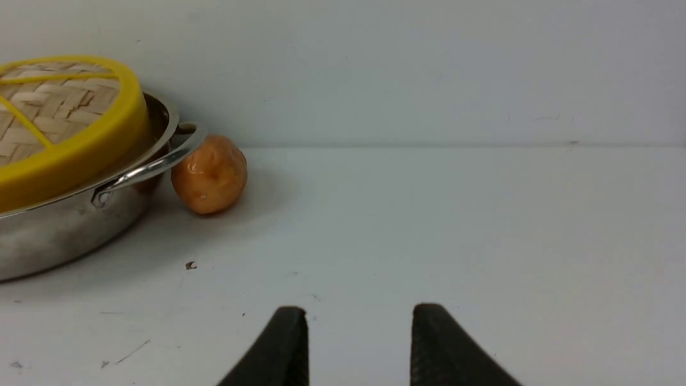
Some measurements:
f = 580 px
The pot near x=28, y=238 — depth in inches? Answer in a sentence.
The camera sees the pot near x=28, y=238 at a depth of 15.8 inches.

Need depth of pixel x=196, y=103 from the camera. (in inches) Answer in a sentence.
As far as I can tell, pixel x=196, y=103 is 24.4 inches from the camera.

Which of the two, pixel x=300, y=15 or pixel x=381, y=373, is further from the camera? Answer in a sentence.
Given pixel x=300, y=15 and pixel x=381, y=373, the farther one from the lens is pixel x=300, y=15.

